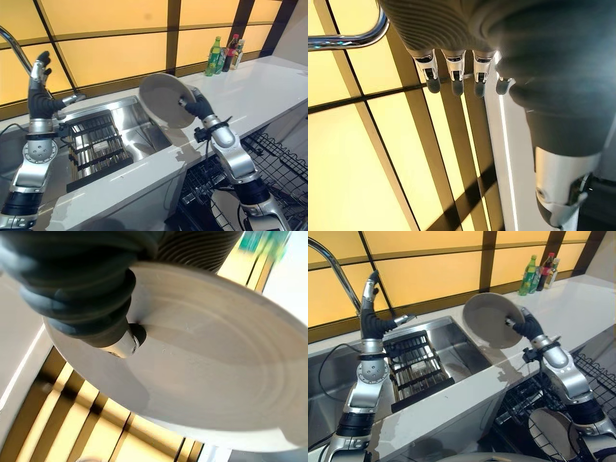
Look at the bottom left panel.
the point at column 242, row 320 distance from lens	7.0 centimetres.
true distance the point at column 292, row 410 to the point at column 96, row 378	17.8 centimetres.
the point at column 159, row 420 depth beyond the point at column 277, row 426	9.8 centimetres.
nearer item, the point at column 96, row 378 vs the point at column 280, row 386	The point at column 280, row 386.
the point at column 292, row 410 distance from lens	9.4 centimetres.
